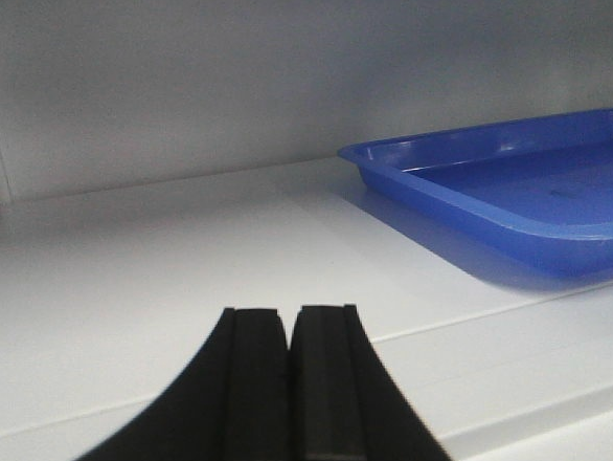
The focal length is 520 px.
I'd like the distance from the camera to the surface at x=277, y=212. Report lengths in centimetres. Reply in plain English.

The surface at x=277, y=212 has a depth from the camera of 40.0 cm.

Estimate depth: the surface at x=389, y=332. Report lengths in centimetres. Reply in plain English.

The distance between the camera and the surface at x=389, y=332 comes out to 22.4 cm.

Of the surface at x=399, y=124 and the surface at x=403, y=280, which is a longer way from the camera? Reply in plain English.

Looking at the surface at x=399, y=124 and the surface at x=403, y=280, the one further back is the surface at x=399, y=124.

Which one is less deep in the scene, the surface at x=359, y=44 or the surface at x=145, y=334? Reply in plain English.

The nearer to the camera, of the surface at x=359, y=44 and the surface at x=145, y=334, is the surface at x=145, y=334.

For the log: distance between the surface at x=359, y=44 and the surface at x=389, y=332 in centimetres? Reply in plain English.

In the real scene, the surface at x=359, y=44 and the surface at x=389, y=332 are separated by 41.2 cm, point to point.

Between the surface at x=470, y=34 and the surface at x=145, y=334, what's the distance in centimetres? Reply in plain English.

The direct distance between the surface at x=470, y=34 and the surface at x=145, y=334 works out to 52.0 cm.

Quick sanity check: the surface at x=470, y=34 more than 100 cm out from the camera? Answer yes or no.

no

